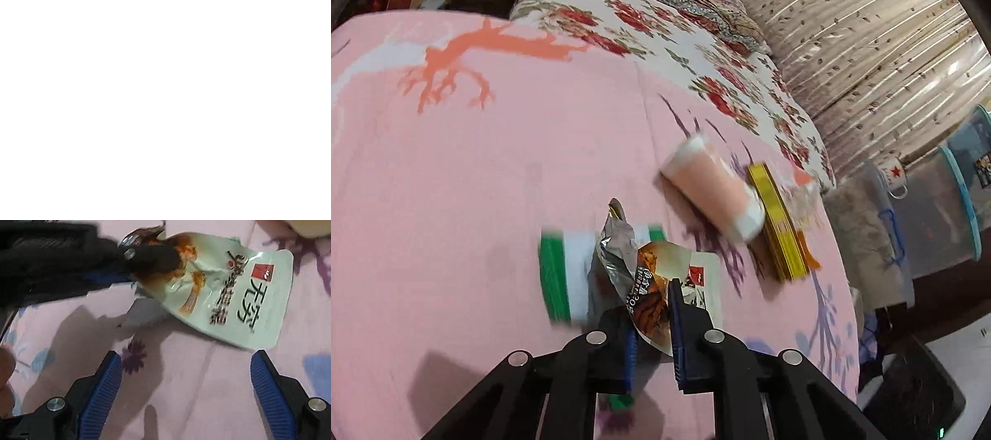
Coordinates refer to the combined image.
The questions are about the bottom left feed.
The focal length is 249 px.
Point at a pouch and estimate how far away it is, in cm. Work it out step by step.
Position in the image: (226, 292)
Edge pixels: (153, 274), (287, 305)
Size in pixels = sqrt((287 - 153)**2 + (305 - 274)**2) = 138 px
Actual size ~ 9.2 cm
Distance from the camera = focal length * actual size / size in pixels = 249 * 9.2 / 138 = 16.6 cm
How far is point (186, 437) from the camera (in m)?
0.127
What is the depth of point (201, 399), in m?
0.138
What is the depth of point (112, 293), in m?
0.236
